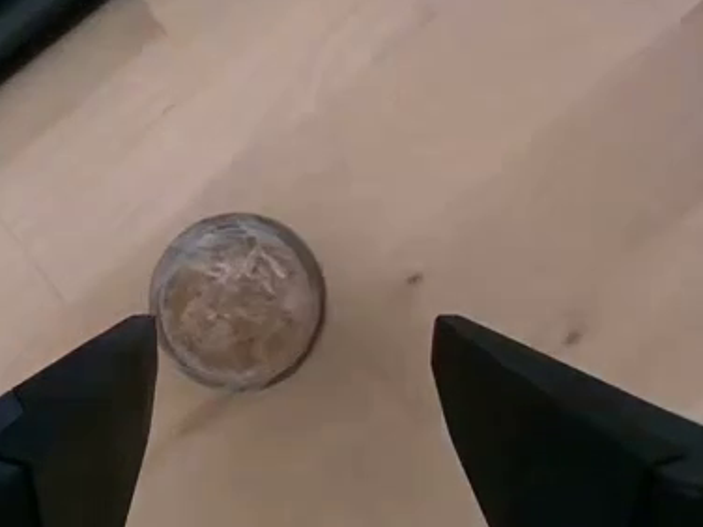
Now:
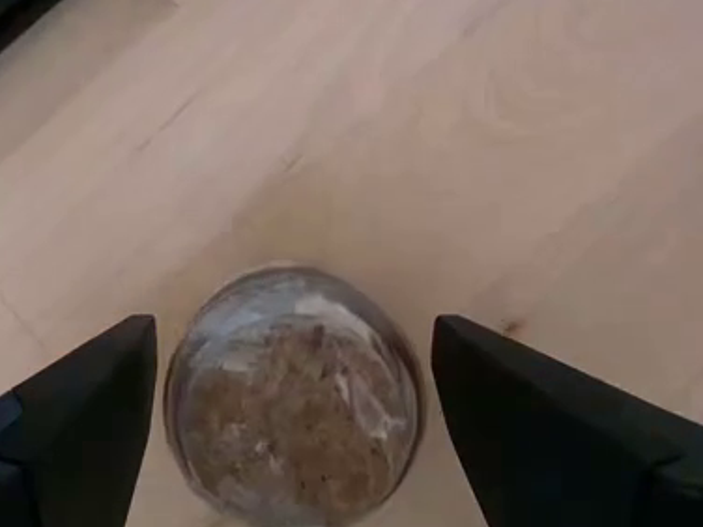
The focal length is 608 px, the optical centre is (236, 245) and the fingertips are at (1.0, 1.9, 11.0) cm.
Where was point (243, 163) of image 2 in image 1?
[212, 151]
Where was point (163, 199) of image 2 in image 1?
[151, 176]
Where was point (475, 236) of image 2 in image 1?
[386, 209]
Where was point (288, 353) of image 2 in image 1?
[232, 255]
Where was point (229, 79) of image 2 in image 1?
[202, 88]
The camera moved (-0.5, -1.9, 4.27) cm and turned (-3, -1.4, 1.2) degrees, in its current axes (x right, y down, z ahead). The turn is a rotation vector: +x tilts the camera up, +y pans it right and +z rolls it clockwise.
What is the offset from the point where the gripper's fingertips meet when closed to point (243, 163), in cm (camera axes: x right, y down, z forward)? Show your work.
Same point in image 1: (212, 151)
Lens distortion: small
Corrected for the turn = (212, 151) rotated by (3, 1.4, -1.2) degrees = (224, 119)
Disparity in y = 119 − 163 = -44 px
Pixels from centre = 119 − 245 = -126 px
Depth = (focal length × move down − pixels from centre × move ahead) / disparity = (608 × (-1.9) − (-126) × 4.27) / (-44) = (-1155.2 − (-538.02)) / (-44) = -617.18 / (-44) = 14.0 cm
Right of the camera = (x − centre x) × depth / focal length = (243 − 236) × 14.0 / 608 = 0.2 cm
Down from the camera = (y − centre y) × depth / focal length = (163 − 245) × 14.0 / 608 = -1.9 cm
Offset = (right, down, depth) − fingertips = (0.2, -1.9, 14.0) − (1.0, 1.9, 11.0) = (-0.8, -3.8, 3.0) cm
Between the fingers? no
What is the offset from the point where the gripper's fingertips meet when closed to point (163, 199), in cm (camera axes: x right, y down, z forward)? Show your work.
Same point in image 1: (151, 176)
Lens distortion: small
Corrected for the turn = (151, 176) rotated by (3, 1.4, -1.2) degrees = (164, 145)
Disparity in y = 145 − 199 = -54 px
Pixels from centre = 145 − 245 = -100 px
Depth = (focal length × move down − pixels from centre × move ahead) / disparity = (608 × (-1.9) − (-100) × 4.27) / (-54) = (-1155.2 − (-427)) / (-54) = -728.2 / (-54) = 13.5 cm
Right of the camera = (x − centre x) × depth / focal length = (163 − 236) × 13.5 / 608 = -1.6 cm
Down from the camera = (y − centre y) × depth / focal length = (199 − 245) × 13.5 / 608 = -1.0 cm
Offset = (right, down, depth) − fingertips = (-1.6, -1.0, 13.5) − (1.0, 1.9, 11.0) = (-2.6, -2.9, 2.5) cm
Between the fingers? no
